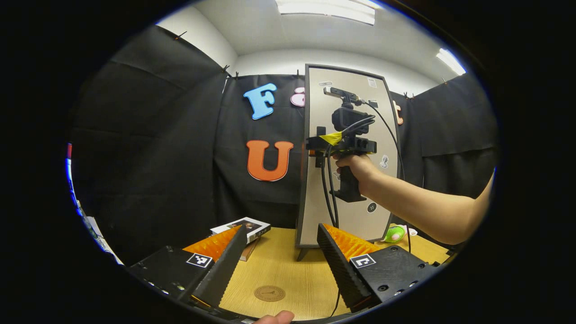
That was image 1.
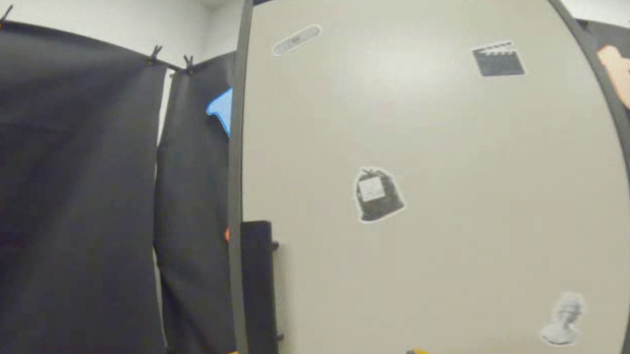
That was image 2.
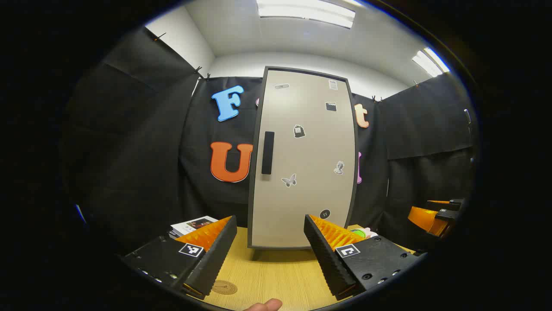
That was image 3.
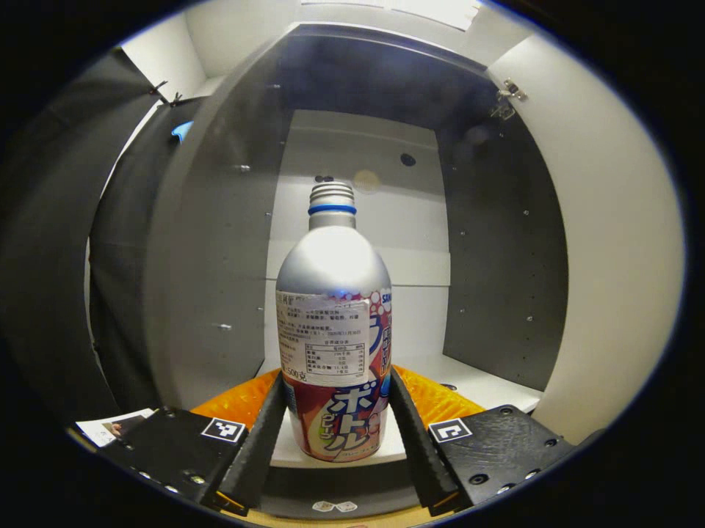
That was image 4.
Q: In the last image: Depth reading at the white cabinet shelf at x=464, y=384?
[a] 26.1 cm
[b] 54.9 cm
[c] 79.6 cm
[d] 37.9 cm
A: [a]
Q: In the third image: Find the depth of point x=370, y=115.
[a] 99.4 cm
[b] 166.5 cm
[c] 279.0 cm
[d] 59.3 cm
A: [a]
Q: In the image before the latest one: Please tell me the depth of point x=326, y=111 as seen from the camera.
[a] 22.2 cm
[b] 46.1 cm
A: [b]
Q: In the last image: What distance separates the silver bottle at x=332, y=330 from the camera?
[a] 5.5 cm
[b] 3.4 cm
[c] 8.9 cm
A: [c]
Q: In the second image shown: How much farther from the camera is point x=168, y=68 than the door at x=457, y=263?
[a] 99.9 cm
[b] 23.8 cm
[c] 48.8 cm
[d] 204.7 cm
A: [a]
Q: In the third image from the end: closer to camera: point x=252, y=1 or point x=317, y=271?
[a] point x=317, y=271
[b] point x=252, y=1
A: [a]
